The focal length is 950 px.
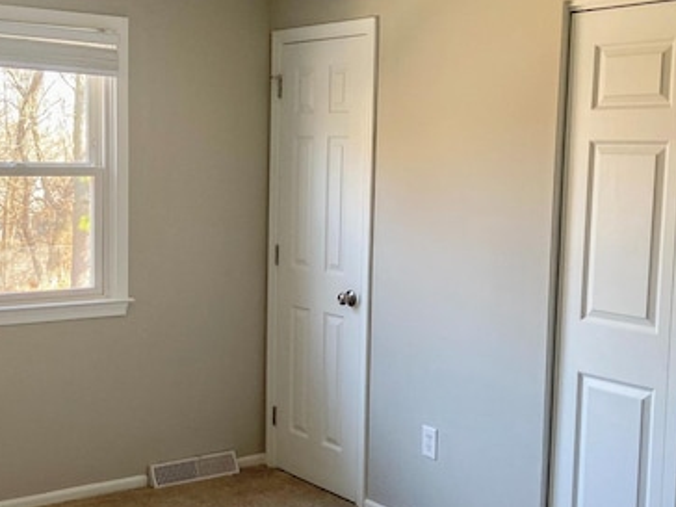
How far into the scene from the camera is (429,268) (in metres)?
3.70

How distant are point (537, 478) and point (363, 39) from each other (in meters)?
1.84

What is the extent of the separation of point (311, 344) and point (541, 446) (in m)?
1.29

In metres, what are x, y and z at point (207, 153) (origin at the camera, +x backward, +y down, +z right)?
(-4.25, -0.45, -0.59)

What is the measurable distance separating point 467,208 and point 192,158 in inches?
52.5

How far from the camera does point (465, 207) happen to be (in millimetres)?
3542

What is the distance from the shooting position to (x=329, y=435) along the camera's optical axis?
421 cm

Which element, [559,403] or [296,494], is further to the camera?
[296,494]

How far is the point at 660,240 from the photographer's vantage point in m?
3.00

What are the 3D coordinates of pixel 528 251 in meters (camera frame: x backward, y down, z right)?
(-3.33, -0.01, 0.65)

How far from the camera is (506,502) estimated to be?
3.45 meters

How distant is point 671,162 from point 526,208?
0.53 meters

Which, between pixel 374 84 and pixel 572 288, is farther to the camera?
pixel 374 84

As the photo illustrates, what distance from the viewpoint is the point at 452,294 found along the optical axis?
11.8 ft

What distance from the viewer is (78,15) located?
150 inches

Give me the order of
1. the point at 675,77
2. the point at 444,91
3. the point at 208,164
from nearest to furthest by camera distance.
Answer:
1. the point at 675,77
2. the point at 444,91
3. the point at 208,164

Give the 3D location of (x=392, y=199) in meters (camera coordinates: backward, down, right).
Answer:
(-3.83, -0.22, 0.22)

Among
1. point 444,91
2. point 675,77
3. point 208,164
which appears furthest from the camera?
point 208,164

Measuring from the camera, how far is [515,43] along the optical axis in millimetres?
3336

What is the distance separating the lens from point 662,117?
2970 mm

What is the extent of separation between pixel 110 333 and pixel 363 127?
1.39 meters

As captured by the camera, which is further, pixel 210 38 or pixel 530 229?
pixel 210 38

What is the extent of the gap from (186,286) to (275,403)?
733 millimetres
